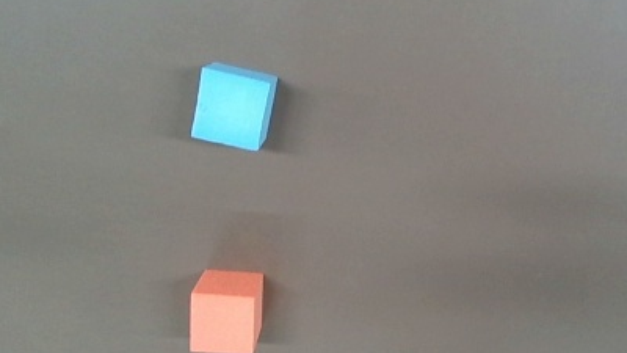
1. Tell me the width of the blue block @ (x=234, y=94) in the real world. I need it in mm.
61 mm
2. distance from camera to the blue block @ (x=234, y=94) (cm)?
52.2 cm
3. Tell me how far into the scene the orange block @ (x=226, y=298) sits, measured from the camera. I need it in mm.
580 mm
